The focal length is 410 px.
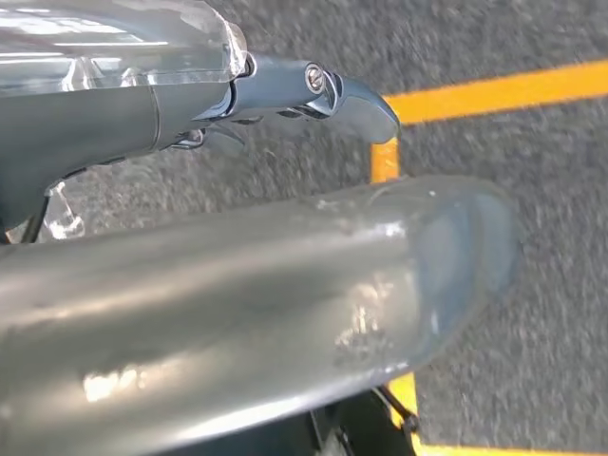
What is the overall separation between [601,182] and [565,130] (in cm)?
4.3

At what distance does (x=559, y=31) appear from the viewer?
0.885 feet

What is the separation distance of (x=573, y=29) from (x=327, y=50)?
0.157m

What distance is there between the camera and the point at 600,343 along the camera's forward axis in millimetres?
305

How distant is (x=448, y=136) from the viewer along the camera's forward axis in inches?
11.47

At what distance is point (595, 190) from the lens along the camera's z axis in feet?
0.936

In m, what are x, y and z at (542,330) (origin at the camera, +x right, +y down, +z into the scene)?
(0.176, 0.076, 0.309)

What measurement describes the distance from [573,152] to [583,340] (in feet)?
0.451

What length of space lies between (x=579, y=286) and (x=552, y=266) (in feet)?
0.078

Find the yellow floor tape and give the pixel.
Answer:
(541, 85)

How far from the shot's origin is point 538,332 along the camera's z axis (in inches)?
12.19

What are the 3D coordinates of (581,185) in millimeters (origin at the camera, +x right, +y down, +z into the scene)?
(189, -29, 286)

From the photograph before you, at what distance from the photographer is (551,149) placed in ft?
0.932

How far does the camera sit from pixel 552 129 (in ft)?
0.923

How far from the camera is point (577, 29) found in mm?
268
